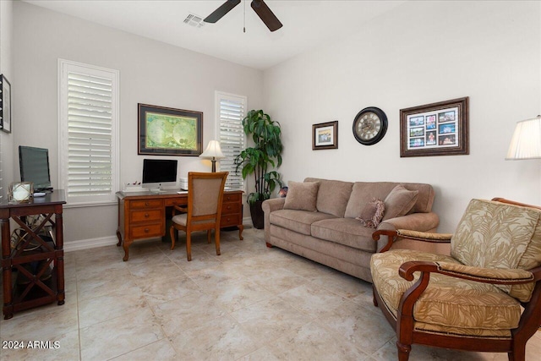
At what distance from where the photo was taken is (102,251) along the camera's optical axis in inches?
138

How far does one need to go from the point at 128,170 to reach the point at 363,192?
3.29 m

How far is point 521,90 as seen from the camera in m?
2.36

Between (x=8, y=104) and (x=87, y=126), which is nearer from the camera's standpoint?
(x=8, y=104)

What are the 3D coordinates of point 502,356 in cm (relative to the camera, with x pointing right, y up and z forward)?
(143, -108, 163)

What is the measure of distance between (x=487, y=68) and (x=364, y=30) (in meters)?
1.63

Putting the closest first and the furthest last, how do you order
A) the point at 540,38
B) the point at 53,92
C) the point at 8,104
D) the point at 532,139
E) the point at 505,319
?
the point at 505,319, the point at 532,139, the point at 540,38, the point at 8,104, the point at 53,92

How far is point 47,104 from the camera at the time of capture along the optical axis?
330cm

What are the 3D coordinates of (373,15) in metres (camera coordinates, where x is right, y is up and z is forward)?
(1.32, 2.11, 3.41)

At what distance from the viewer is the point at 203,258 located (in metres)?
3.33

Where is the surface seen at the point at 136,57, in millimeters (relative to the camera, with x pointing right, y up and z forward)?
(-1978, 1822, 3924)

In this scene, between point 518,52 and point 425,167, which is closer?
point 518,52

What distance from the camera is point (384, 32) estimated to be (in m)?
3.36

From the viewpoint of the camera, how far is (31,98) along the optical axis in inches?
126

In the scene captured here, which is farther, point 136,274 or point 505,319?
point 136,274

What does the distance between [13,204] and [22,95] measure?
2023 millimetres

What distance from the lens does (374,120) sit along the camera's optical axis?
138 inches

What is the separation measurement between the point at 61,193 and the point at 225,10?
8.24 ft

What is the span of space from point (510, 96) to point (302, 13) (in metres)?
2.43

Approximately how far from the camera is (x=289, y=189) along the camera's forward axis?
392cm

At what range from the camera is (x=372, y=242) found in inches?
97.3

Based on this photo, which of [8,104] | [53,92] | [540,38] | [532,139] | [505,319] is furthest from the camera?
[53,92]

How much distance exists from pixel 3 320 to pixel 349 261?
2.85m
